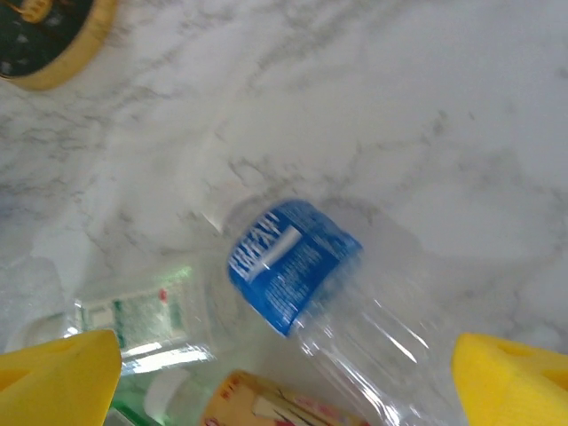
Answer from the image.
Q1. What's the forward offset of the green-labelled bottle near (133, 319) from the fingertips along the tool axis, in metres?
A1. About 0.07 metres along the axis.

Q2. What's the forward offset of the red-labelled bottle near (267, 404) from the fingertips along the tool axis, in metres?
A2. About 0.05 metres along the axis.

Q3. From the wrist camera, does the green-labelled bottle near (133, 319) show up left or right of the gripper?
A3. Left, no doubt.

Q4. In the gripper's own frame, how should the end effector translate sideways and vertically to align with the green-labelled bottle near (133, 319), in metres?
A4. It's 0.08 metres to the left and 0.06 metres down in the gripper's frame.

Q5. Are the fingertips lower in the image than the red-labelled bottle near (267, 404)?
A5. No.

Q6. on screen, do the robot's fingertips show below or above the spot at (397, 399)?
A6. In the 2D image, the robot's fingertips are above the spot at (397, 399).

